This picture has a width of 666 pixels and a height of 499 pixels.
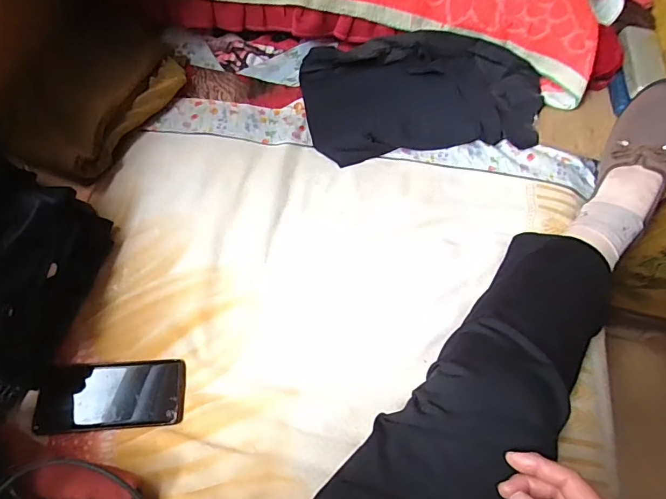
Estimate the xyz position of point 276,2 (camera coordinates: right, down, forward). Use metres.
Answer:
(-0.095, -0.408, 0.698)

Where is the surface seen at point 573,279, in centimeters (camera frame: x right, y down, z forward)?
(31.0, 3.9, 57.8)

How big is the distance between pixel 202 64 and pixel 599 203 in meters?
0.671

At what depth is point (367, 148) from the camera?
2.241 ft

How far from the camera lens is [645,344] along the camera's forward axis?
47.49 inches

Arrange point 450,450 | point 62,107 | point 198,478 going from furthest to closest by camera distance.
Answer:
point 62,107 → point 198,478 → point 450,450

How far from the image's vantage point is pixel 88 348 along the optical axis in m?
0.506

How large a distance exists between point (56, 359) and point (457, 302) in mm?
512

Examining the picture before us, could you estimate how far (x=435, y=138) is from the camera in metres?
0.701

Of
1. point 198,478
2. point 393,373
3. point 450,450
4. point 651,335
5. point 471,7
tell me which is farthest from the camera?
point 651,335

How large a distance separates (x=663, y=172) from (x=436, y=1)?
41.5cm

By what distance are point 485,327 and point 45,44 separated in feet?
2.573

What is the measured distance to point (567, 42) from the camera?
2.316 ft

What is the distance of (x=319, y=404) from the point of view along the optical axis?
50.2cm

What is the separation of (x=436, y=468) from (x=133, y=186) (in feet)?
1.767

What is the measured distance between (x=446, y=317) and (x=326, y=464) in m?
0.236

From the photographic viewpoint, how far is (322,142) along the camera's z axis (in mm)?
673

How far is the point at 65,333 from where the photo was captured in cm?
50.0

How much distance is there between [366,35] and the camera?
73.6cm

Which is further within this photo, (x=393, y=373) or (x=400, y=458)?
(x=393, y=373)

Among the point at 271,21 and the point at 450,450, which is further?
the point at 271,21

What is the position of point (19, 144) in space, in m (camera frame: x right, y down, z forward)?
(-0.458, -0.154, 0.590)
